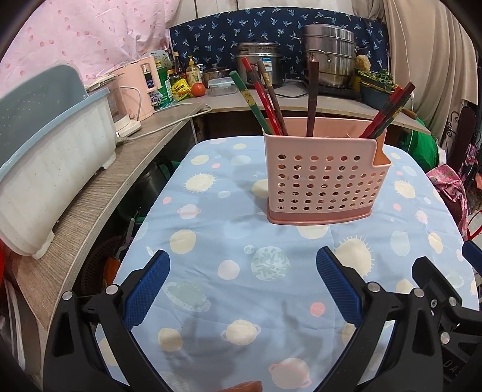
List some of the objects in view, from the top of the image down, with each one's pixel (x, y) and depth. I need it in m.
1. silver rice cooker: [268, 52], 0.704 m
2. chopstick: [313, 64], 0.110 m
3. chopstick: [261, 66], 0.192 m
4. sauce bottle: [177, 68], 0.881 m
5. sauce bottle: [193, 71], 0.858 m
6. chopstick: [234, 74], 0.136 m
7. chopstick: [252, 74], 0.196 m
8. clear plastic container: [221, 86], 0.752 m
9. red tomato: [198, 89], 0.812 m
10. yellow snack packet: [180, 90], 0.854 m
11. green can: [161, 98], 0.691 m
12. chopstick: [381, 114], 0.140 m
13. pink perforated plastic basket: [334, 175], 0.208 m

